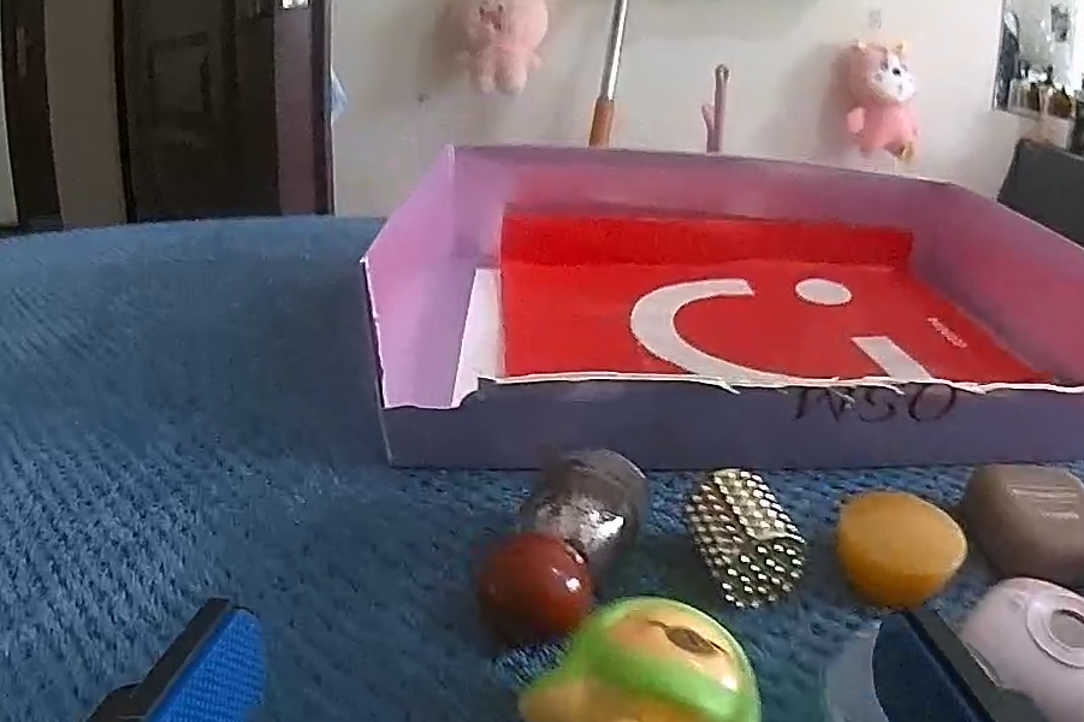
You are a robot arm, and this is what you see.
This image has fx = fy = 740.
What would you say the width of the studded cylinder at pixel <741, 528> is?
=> 2.4 cm
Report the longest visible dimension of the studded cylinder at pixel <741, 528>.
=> 3.7 cm
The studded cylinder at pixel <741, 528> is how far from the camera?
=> 17.9 cm
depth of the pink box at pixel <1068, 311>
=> 30.1 cm
